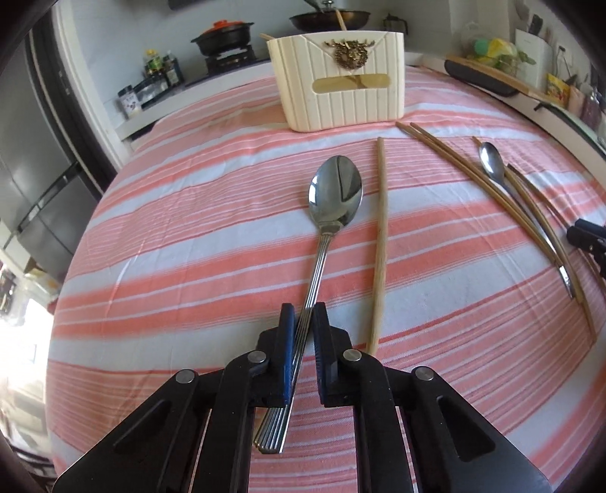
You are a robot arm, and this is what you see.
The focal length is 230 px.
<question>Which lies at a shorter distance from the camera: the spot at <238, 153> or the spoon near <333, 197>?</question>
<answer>Closer: the spoon near <333, 197></answer>
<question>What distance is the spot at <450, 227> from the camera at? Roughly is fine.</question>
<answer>It's 14 cm away.</answer>
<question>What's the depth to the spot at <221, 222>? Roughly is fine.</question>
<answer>Close to 18 cm.</answer>
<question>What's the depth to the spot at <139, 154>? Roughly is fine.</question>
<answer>Estimated at 36 cm.</answer>
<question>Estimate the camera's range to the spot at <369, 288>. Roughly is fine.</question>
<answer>13 cm.</answer>
